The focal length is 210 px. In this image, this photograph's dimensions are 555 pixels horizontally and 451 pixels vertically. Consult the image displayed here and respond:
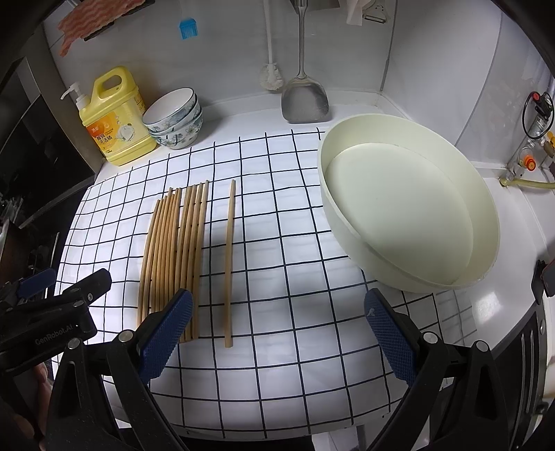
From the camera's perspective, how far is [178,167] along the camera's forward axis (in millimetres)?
344

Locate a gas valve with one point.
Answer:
(534,146)

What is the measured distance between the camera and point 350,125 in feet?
0.925

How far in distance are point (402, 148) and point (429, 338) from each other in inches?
14.24

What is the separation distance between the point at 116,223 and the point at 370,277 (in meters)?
0.419

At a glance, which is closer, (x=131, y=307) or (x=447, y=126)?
(x=131, y=307)

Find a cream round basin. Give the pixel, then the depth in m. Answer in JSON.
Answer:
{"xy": [409, 208], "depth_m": 0.259}

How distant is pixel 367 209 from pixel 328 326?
15.6cm

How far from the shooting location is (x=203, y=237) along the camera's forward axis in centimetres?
28.2

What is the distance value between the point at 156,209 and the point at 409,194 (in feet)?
1.301

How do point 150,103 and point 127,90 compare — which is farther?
point 150,103

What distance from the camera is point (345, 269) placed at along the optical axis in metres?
0.252

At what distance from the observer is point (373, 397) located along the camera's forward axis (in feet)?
0.562

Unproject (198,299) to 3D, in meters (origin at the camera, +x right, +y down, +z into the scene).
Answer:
(-0.099, 0.077, 0.242)

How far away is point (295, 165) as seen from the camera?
13.17 inches

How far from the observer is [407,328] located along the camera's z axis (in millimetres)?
71

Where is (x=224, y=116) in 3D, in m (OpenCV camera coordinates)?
(-0.125, -0.276, 0.425)

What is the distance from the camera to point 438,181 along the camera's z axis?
0.281 metres

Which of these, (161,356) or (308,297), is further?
(308,297)
